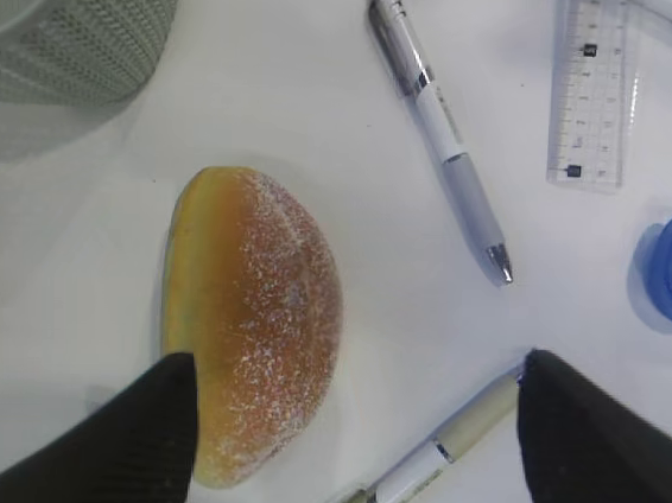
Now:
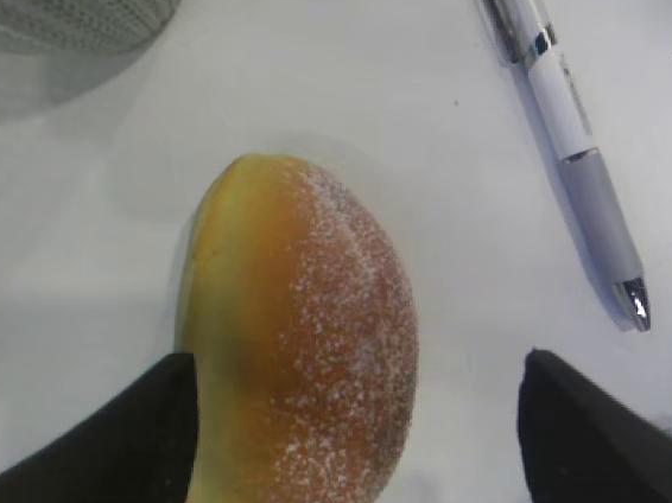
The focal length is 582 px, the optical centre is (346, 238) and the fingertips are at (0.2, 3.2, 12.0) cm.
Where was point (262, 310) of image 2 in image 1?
[220, 265]
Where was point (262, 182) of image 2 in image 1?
[220, 182]
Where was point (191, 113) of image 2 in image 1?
[170, 143]
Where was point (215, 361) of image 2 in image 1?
[189, 301]
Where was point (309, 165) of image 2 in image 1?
[255, 172]
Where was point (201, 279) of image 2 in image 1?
[178, 249]
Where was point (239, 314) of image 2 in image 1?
[204, 270]
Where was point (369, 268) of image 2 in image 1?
[298, 239]
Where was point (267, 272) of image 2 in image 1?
[223, 240]
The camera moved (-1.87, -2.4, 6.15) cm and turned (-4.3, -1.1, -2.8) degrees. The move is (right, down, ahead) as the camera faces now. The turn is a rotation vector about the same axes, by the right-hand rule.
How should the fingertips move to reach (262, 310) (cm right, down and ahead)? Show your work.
In image 1: (220, 265)
Lens distortion: small
Without the rotation = (220, 265) rotated by (4.3, 1.1, 2.8) degrees = (232, 215)
Disparity in y = 215 - 310 = -95 px
Pixels from centre = 215 - 238 = -23 px
Depth = (focal length * move down - pixels from centre * move ahead) / disparity = (582 * (-2.4) - (-23) * 6.15) / (-95) = (-1396.8 - (-141.45)) / (-95) = -1255.35 / (-95) = 13.2 cm
Right of the camera = (x - centre x) * depth / focal length = (262 - 346) * 13.2 / 582 = -1.9 cm
Down from the camera = (y - centre y) * depth / focal length = (310 - 238) * 13.2 / 582 = 1.6 cm
Offset = (right, down, depth) - fingertips = (-1.9, 1.6, 13.2) - (0.2, 3.2, 12.0) = (-2.1, -1.6, 1.2) cm
If I closed now, would that point be between the fingertips? no
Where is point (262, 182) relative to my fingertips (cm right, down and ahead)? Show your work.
In image 1: (220, 182)
Lens distortion: small
Without the rotation = (220, 182) rotated by (4.3, 1.1, 2.8) degrees = (234, 132)
Disparity in y = 132 - 182 = -50 px
Pixels from centre = 132 - 238 = -106 px
Depth = (focal length * move down - pixels from centre * move ahead) / disparity = (582 * (-2.4) - (-106) * 6.15) / (-50) = (-1396.8 - (-651.9)) / (-50) = -744.9 / (-50) = 14.9 cm
Right of the camera = (x - centre x) * depth / focal length = (262 - 346) * 14.9 / 582 = -2.2 cm
Down from the camera = (y - centre y) * depth / focal length = (182 - 238) * 14.9 / 582 = -1.4 cm
Offset = (right, down, depth) - fingertips = (-2.2, -1.4, 14.9) - (0.2, 3.2, 12.0) = (-2.4, -4.6, 2.9) cm
If I closed now, would that point be between the fingertips? no
